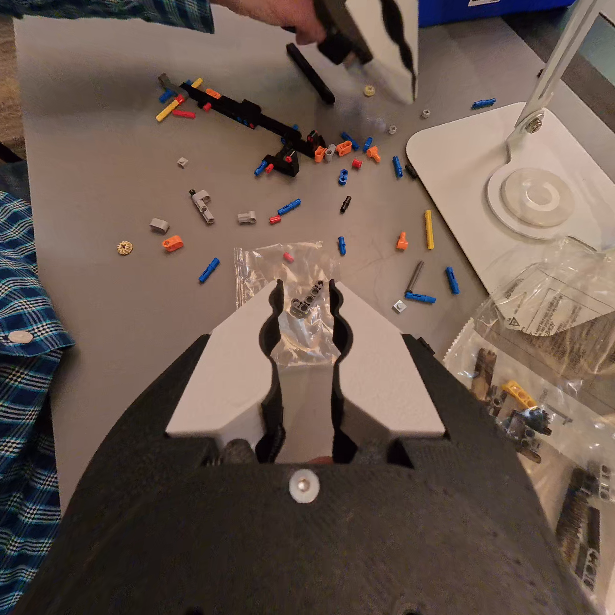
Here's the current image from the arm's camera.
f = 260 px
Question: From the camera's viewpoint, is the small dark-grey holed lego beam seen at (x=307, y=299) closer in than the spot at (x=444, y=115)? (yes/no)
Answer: Yes

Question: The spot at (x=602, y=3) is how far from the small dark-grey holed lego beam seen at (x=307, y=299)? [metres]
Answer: 0.266

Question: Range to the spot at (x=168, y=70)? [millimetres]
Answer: 299

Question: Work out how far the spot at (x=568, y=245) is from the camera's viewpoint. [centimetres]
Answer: 22.5

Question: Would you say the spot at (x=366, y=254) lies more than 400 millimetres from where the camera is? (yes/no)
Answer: No

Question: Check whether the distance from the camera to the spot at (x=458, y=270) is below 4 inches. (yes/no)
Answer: No

